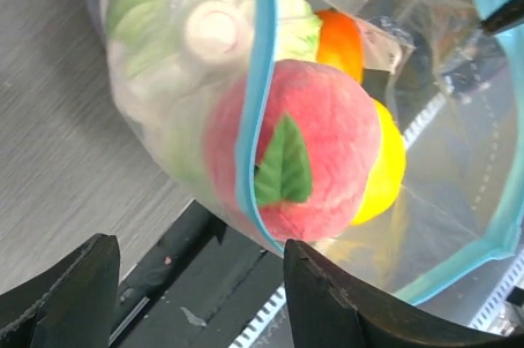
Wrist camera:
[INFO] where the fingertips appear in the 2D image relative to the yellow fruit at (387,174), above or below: below
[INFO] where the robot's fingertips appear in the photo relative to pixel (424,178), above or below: below
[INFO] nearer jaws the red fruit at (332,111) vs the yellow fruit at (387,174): the red fruit
